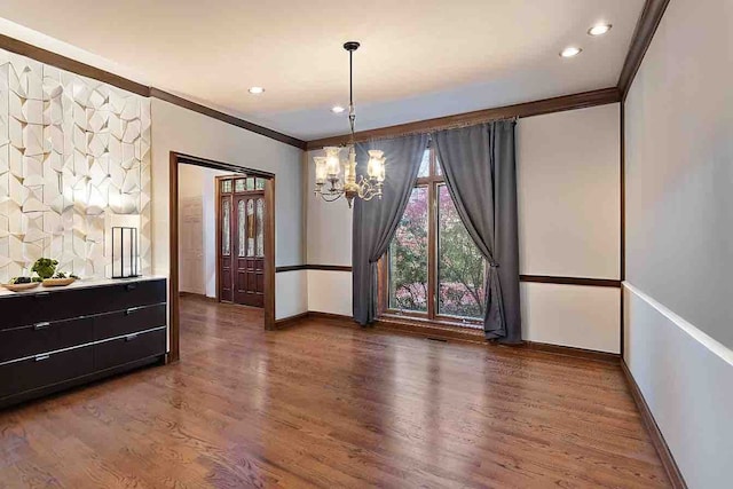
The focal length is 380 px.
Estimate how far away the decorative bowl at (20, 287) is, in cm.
296.9
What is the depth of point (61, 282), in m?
3.197
